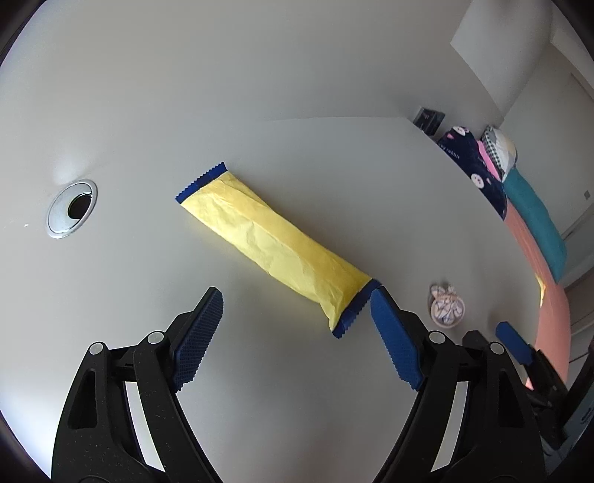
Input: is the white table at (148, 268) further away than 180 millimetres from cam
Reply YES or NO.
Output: NO
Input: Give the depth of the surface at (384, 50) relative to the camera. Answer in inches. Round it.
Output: 9 inches
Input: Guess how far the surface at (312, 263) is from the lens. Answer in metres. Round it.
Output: 0.15 metres
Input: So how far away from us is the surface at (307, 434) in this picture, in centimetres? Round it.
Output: 10 centimetres
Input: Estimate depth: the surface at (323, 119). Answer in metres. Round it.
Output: 0.30 metres
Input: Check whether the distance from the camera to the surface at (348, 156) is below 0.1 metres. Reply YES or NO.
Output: NO
